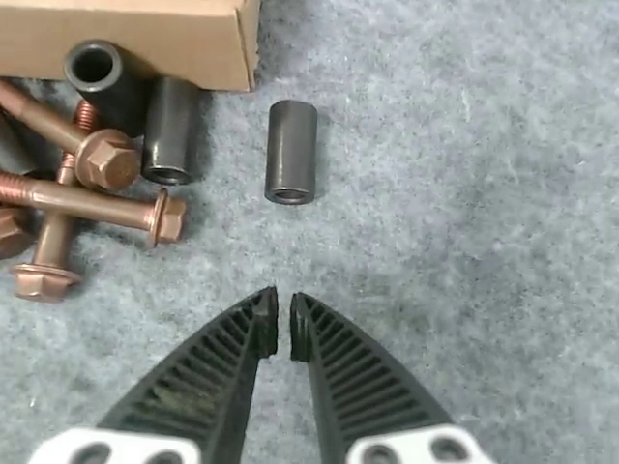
To grasp the lone sleeve at (291, 151), what opening width is needed?
=> I'd estimate 18 mm.
In the real world, how long is the lone sleeve at (291, 151)?
=> That's around 38 mm.
I want to know how far the lone sleeve at (291, 151) is from the upright sleeve at (93, 66).
=> Roughly 71 mm.
depth from camera for the upright sleeve at (93, 66)
=> That's 145 mm.
